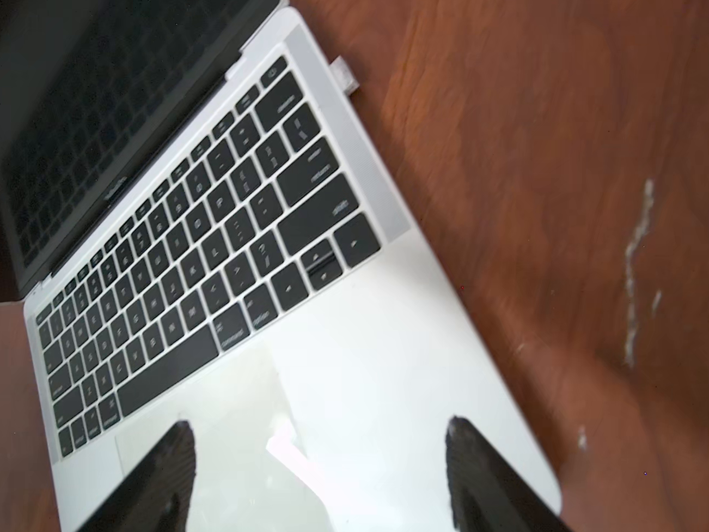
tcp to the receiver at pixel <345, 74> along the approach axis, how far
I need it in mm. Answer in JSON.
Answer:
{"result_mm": 113}
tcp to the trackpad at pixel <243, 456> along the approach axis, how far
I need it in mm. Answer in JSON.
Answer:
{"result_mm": 51}
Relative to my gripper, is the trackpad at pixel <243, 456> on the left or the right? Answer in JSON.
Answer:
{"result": "left"}
